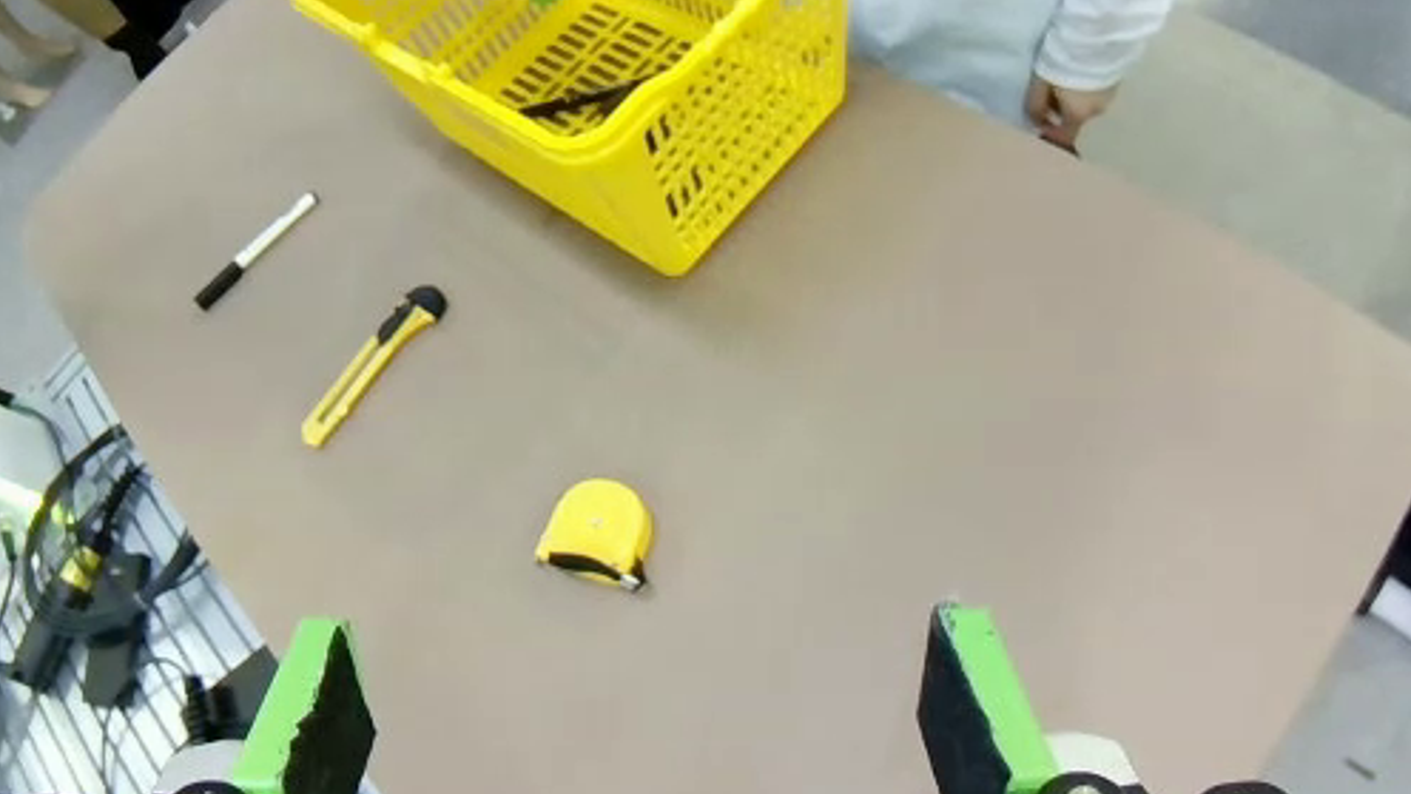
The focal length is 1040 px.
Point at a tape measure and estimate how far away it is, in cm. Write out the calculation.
Pixel: (601, 533)
Edges: (552, 514), (650, 545)
Span in pixels = √((650 − 552)² + (545 − 514)²) = 103 px
Physical span ≈ 6.1 cm
Depth = focal length × physical span / span in pixels = 1040 × 6.1 / 103 = 61.6 cm
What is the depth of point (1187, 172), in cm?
163.8
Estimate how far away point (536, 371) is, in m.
0.687
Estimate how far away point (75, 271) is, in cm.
91.2
